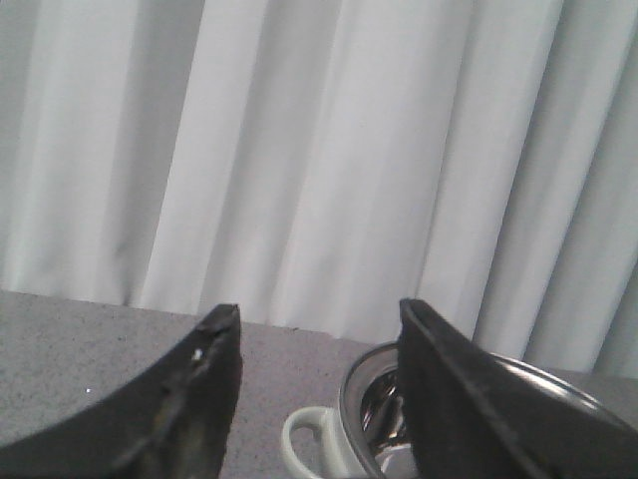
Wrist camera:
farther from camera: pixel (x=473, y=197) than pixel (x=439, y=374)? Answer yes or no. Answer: yes
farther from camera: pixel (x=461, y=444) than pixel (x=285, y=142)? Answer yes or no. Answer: no
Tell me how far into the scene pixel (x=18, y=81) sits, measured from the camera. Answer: ~0.615 meters
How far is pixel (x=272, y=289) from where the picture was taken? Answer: ~0.705 meters
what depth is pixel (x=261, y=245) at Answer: ~0.680 meters
